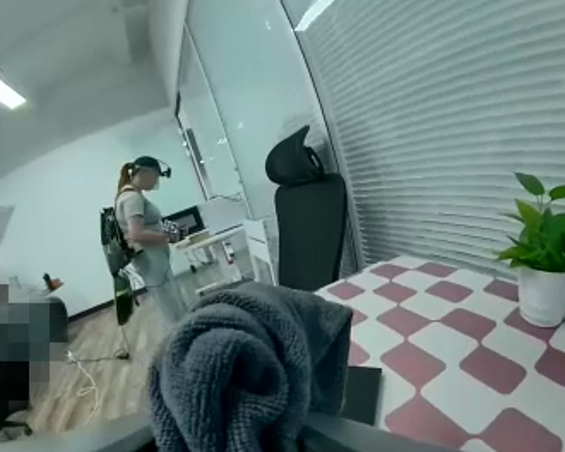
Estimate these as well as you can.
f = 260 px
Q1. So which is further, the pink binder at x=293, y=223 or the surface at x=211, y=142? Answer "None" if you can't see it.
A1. None

Q2. Is the cloth at x=242, y=367 further back in the scene than the surface at x=302, y=47? Answer "None" if you can't see it.
A2. no

